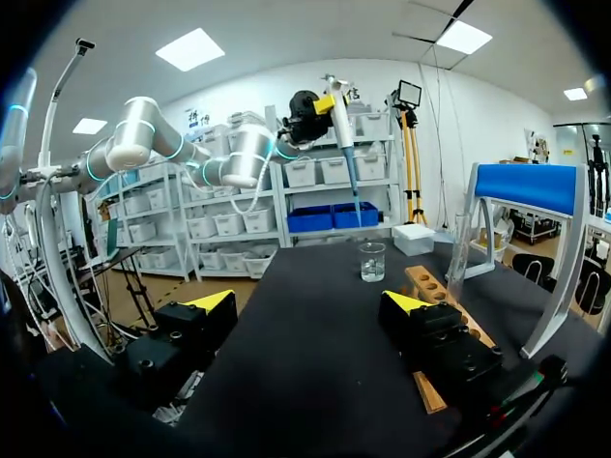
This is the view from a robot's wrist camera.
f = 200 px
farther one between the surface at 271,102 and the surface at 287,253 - The surface at 271,102
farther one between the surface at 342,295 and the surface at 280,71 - The surface at 280,71
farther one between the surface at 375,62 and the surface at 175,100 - The surface at 175,100
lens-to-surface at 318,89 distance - 2.09 m
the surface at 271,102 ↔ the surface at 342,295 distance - 2.51 m
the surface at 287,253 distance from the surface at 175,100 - 3.24 m
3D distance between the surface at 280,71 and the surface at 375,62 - 1.27 m
